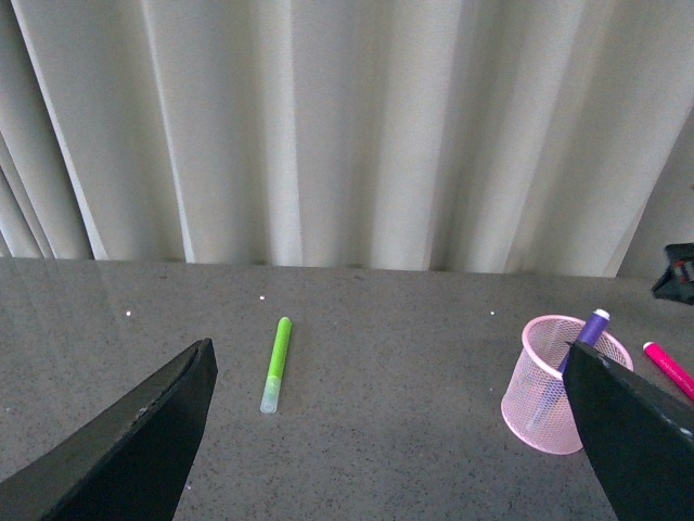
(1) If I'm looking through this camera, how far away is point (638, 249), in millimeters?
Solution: roughly 660mm
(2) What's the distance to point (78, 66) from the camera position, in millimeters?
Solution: roughly 502mm
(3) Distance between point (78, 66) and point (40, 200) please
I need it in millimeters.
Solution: roughly 201mm
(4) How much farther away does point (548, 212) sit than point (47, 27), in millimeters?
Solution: roughly 174mm
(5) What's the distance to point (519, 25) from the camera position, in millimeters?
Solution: roughly 488mm
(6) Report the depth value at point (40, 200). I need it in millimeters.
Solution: roughly 592mm
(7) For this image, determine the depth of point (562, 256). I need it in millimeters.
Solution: roughly 676mm
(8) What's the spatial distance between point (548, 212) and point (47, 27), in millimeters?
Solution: roughly 676mm
